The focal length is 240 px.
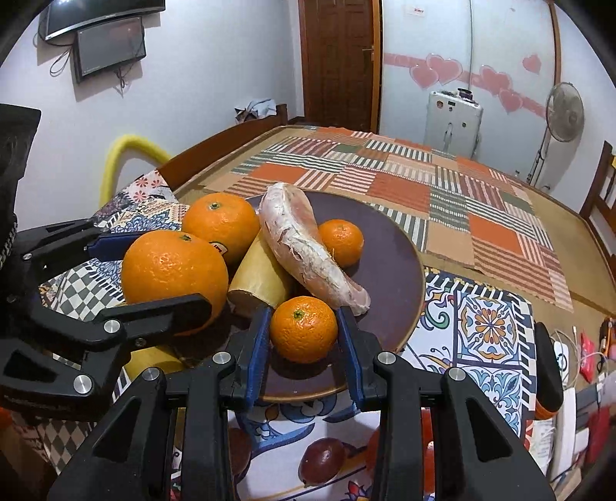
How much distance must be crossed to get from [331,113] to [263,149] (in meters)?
1.861

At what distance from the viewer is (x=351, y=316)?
0.106 m

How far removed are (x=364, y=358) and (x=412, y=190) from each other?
0.681 m

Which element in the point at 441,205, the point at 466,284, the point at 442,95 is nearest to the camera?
the point at 466,284

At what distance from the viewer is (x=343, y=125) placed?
2.332 metres

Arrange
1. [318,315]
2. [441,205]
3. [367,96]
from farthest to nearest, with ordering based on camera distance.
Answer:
[367,96], [441,205], [318,315]

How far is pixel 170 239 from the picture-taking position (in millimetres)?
116

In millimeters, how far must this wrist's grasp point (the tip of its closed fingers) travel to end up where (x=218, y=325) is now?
58

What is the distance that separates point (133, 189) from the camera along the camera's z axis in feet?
1.799

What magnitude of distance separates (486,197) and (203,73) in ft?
5.758

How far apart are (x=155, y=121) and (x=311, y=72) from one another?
1.862 metres

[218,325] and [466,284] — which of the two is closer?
[218,325]

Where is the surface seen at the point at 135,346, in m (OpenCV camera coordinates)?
(-0.065, 0.036, 0.072)

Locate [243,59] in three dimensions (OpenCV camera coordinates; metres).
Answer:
(-0.466, -1.603, 1.417)

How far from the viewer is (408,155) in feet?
2.746

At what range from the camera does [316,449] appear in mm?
88

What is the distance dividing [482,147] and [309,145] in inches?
59.47

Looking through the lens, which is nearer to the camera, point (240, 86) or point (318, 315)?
point (318, 315)

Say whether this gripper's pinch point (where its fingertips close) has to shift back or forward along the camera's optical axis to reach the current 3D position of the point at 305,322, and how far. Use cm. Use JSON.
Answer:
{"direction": "back", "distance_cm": 2.5}

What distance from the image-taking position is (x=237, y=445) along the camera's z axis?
3.47 inches

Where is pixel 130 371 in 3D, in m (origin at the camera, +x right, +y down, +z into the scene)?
(-0.097, 0.066, 0.097)

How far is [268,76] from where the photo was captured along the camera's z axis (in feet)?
5.838

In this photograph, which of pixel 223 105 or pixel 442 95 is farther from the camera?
pixel 223 105

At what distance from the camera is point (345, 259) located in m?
0.165

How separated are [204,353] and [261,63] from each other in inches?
92.42

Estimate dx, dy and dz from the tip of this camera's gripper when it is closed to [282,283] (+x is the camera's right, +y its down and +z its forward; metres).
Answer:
(-0.012, -0.020, 0.011)

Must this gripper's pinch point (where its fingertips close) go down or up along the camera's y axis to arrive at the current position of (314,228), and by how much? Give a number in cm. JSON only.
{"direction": "up", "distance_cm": 5.3}
